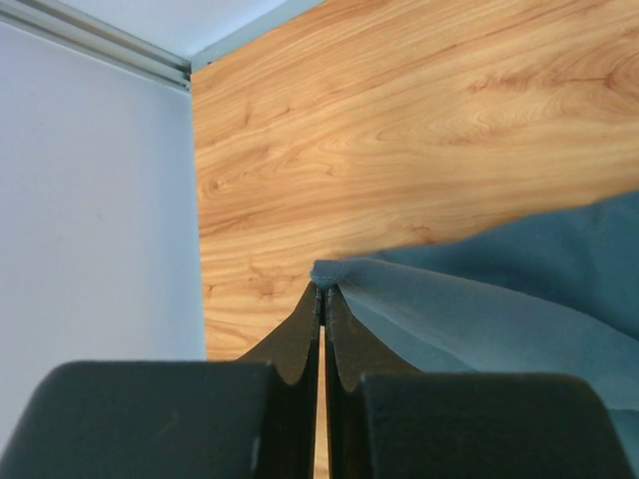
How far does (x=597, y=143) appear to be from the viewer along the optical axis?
0.826 feet

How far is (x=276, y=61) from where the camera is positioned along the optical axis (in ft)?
1.36

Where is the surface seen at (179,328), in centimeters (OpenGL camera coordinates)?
(-18.8, -11.1, -49.7)

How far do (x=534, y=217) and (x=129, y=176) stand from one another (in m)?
0.43

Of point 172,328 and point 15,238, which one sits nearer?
point 15,238

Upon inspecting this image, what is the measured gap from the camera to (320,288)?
13.9 cm

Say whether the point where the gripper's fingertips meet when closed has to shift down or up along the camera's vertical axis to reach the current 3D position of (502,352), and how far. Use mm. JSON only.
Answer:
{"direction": "down", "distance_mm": 46}

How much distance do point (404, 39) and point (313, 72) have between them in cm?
9.8

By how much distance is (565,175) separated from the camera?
0.859 ft

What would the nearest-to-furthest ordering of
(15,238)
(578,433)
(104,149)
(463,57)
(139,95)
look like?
(578,433) < (463,57) < (15,238) < (104,149) < (139,95)

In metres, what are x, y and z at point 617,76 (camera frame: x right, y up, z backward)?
(0.186, 0.106, -0.246)

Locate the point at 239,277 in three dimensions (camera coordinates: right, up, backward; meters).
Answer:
(-0.099, -0.040, -0.441)

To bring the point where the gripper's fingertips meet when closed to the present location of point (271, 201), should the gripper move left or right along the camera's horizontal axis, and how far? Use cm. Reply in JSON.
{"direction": "left", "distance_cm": 5.8}

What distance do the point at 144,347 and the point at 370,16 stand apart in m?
0.43

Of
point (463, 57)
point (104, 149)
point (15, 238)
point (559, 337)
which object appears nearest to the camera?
point (559, 337)

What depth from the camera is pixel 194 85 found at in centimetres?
49.1

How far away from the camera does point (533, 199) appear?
0.27m

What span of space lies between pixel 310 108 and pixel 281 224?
4.73 inches

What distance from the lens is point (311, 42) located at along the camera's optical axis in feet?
1.27

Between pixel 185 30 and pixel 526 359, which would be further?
pixel 185 30

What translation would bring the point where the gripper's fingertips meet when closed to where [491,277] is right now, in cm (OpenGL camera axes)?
(11.8, -0.5, -12.6)

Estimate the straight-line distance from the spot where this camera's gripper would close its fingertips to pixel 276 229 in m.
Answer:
0.27

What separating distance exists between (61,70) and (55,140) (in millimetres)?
80

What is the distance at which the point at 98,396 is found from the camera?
32 millimetres

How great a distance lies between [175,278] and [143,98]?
0.23 m

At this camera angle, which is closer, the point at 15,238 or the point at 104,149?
the point at 15,238

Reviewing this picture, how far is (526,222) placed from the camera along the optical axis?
26.3 cm
